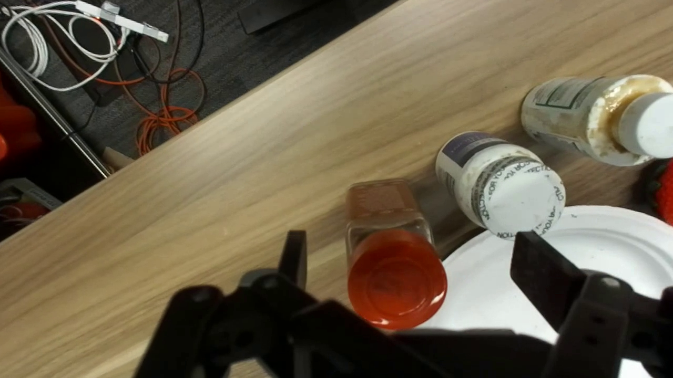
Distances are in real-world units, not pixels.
The segment joining the spot at 587,123 and the spot at 499,210 has a length of 57 mm.
From where the picture was taken, the purple label at 494,184 is about 178 mm away.
The depth of the spot at 587,123 is 178 mm.
Of the spot at 49,269 and the spot at 15,65, the camera is farther from the spot at 15,65.
Of the two, the spot at 328,166 and the spot at 499,210, the one nearest the camera is the spot at 499,210.
